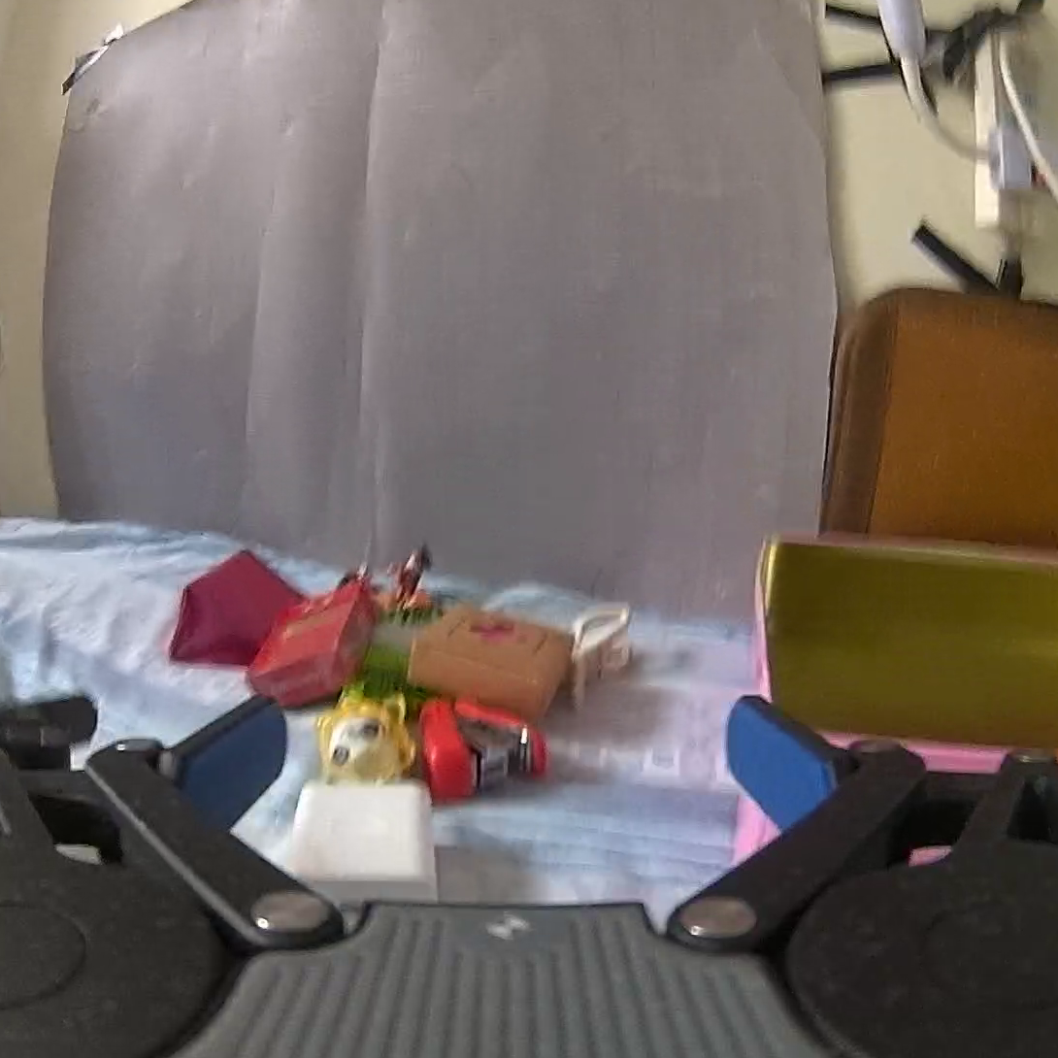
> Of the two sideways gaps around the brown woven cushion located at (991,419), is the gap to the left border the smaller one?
no
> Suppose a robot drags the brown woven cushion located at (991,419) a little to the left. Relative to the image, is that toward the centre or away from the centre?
toward the centre
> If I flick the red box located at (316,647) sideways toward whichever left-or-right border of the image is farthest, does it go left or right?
right
